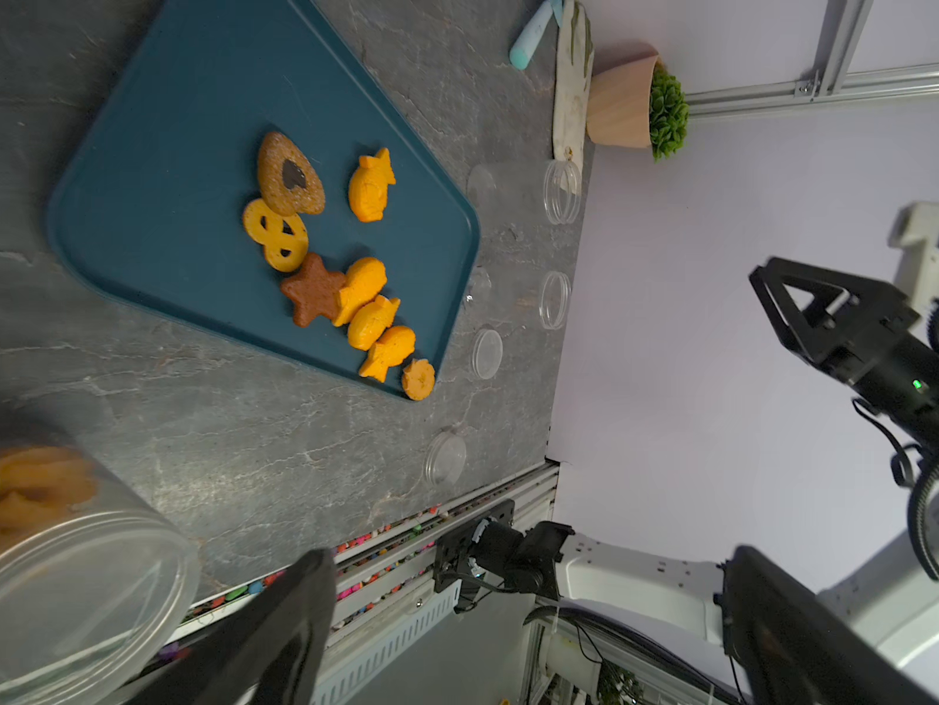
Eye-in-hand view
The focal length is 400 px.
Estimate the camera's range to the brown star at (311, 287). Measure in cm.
Approx. 29 cm
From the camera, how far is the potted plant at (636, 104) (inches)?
Approx. 26 in
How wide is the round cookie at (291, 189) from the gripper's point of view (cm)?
Approx. 4 cm
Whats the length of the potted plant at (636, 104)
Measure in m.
Approx. 0.18 m
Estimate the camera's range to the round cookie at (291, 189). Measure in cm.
Approx. 27 cm
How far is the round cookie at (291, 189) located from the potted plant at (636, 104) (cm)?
Approx. 59 cm
